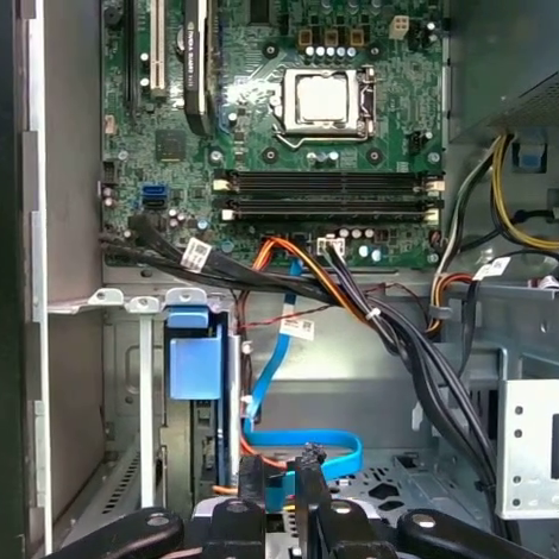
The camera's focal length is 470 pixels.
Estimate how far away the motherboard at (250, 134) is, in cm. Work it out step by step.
True size ~ 24.2 cm
Edge pixels: (104, 134), (441, 134)
Size in the image = 441 - 104 = 337 px
Distance from the camera = focal length * true size / size in the image = 470 * 24.2 / 337 = 33.8 cm
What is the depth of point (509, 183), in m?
0.350
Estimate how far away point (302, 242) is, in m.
0.314
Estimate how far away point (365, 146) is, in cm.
33.8
